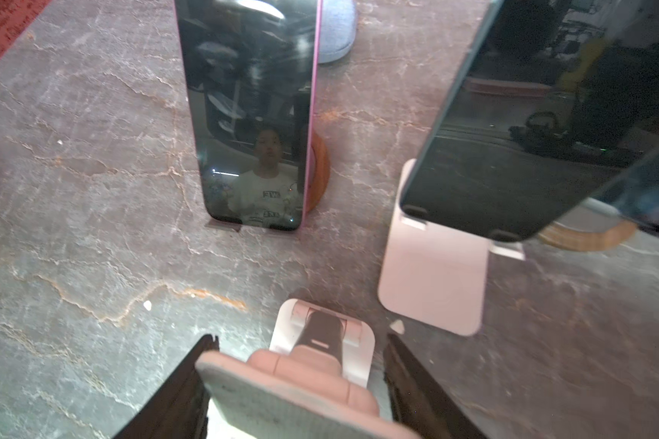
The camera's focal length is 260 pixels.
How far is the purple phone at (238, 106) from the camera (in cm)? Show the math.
Actual size ≈ 6.9 cm
Edge pixels: (189, 106), (311, 106)
Size in pixels = 311 - 189 = 122 px
Distance = focal length × actual size / size in pixels = 260 × 6.9 / 122 = 14.7 cm
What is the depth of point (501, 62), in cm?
8.6
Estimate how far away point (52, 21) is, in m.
0.31
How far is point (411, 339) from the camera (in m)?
0.18
